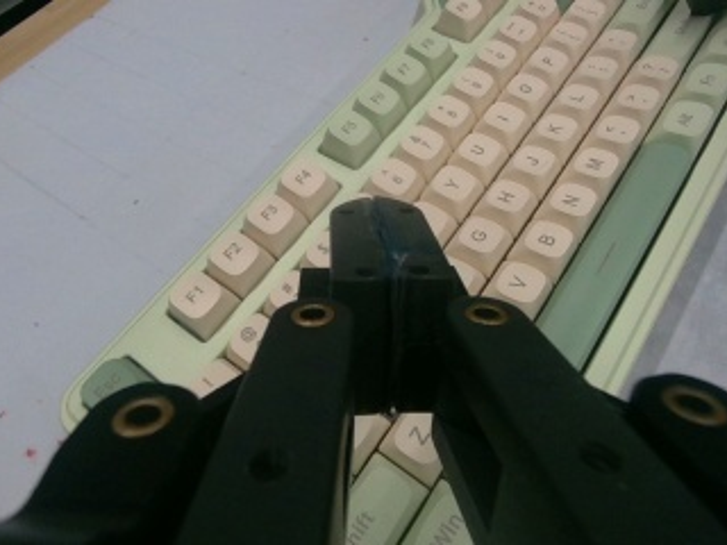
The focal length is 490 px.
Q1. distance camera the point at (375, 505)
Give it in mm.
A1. About 128 millimetres.

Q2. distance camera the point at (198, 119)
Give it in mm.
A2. About 265 millimetres.

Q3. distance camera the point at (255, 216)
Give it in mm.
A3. About 171 millimetres.

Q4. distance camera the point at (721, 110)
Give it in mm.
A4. About 193 millimetres.

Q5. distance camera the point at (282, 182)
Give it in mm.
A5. About 177 millimetres.

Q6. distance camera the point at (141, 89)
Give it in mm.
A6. About 286 millimetres.

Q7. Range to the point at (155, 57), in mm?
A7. About 301 millimetres.

